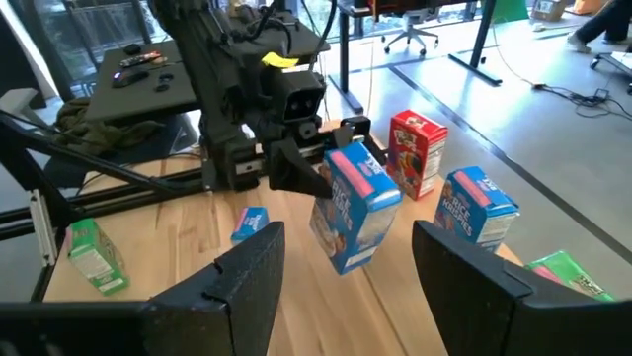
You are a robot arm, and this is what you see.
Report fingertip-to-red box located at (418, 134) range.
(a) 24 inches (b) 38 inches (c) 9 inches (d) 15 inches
d

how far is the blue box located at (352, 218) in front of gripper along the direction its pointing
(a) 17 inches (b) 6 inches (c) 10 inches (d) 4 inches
b

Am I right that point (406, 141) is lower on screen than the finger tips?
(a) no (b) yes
a

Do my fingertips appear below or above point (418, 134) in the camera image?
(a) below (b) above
a

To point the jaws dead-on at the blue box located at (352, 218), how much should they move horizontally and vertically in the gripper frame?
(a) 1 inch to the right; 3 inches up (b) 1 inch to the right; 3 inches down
b

